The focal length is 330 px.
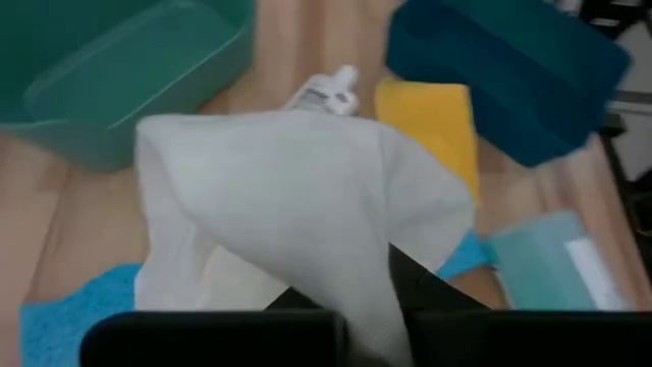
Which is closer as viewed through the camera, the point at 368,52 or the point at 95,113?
the point at 95,113

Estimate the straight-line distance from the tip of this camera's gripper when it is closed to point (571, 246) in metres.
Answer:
0.25

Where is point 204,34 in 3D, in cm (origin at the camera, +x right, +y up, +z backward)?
(-15.8, 19.5, -41.9)

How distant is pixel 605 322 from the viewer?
35mm

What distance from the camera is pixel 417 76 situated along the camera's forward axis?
1.314ft

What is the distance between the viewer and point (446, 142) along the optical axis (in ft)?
1.17

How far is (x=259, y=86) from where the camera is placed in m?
0.40

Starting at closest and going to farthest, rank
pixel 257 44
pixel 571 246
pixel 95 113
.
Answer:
pixel 571 246 → pixel 95 113 → pixel 257 44

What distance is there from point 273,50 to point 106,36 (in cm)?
20.1

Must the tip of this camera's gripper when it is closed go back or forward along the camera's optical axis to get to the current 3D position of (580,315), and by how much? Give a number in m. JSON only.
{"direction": "back", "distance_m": 0.074}

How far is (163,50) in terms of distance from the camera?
40.3 centimetres

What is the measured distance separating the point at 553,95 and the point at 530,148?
14.2 centimetres

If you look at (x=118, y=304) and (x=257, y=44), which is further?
(x=257, y=44)

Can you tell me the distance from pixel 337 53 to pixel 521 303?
352 millimetres

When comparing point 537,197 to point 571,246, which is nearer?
point 571,246

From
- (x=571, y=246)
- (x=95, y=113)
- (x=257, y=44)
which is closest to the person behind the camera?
(x=571, y=246)

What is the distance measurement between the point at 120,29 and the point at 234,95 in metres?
0.17

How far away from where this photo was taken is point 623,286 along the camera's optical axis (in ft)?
1.17

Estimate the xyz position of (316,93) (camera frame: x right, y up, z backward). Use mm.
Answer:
(-13, 103, -366)

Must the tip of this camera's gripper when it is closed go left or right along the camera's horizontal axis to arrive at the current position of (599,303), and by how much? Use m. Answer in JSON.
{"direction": "right", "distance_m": 0.203}

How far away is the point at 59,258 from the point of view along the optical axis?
30.3 cm

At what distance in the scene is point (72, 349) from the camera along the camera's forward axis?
0.26m

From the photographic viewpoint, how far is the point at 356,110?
15.85 inches

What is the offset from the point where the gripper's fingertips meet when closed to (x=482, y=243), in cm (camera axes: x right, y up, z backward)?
(14.9, -3.9, -23.0)

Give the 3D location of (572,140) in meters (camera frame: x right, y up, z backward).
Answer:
(0.277, 0.053, -0.370)

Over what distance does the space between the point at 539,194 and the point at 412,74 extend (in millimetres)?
208

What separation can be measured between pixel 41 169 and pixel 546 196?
0.56m
